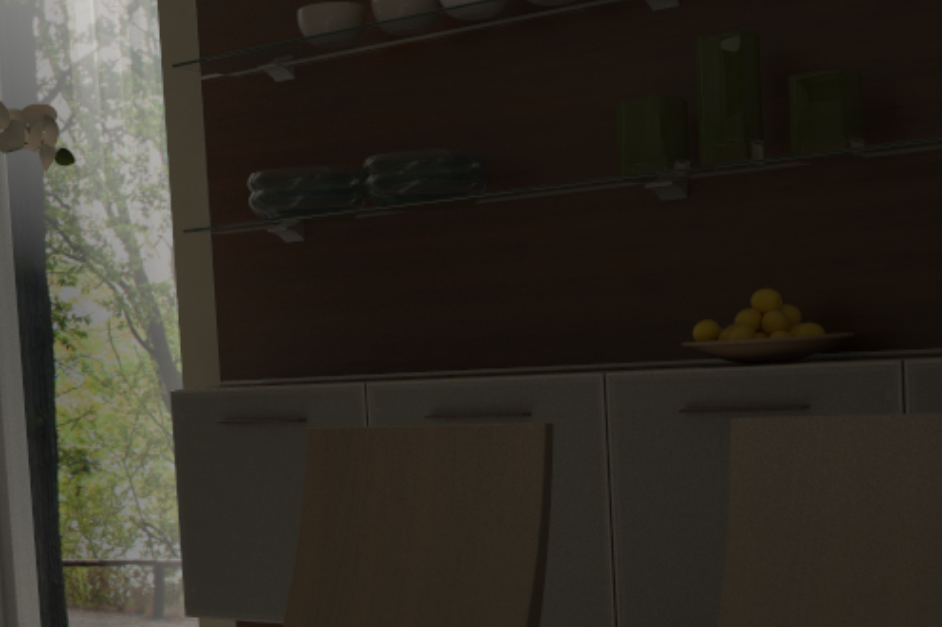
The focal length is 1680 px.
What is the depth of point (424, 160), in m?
3.837
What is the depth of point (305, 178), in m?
4.046
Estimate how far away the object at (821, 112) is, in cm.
329.8
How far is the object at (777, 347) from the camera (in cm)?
337.3
